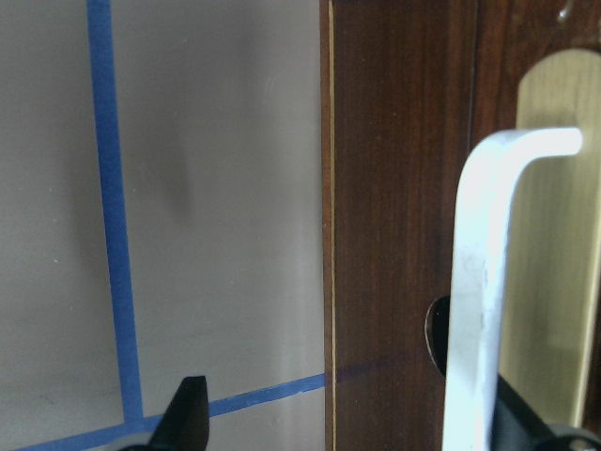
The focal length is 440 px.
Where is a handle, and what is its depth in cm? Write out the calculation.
Position in the image: (474, 282)
Edge pixels: (444, 414), (531, 129)
Apparent size = sqrt((531 - 444)^2 + (414 - 129)^2) = 298 px
True size: about 8.7 cm
Distance from the camera = focal length * true size / apparent size = 440 * 8.7 / 298 = 12.8 cm
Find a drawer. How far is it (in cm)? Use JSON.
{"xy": [493, 85], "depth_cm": 15.1}
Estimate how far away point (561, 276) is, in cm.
12.7
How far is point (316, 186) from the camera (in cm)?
26.4
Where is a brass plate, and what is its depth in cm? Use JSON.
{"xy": [554, 235], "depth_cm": 12.7}
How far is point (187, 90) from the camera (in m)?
0.223
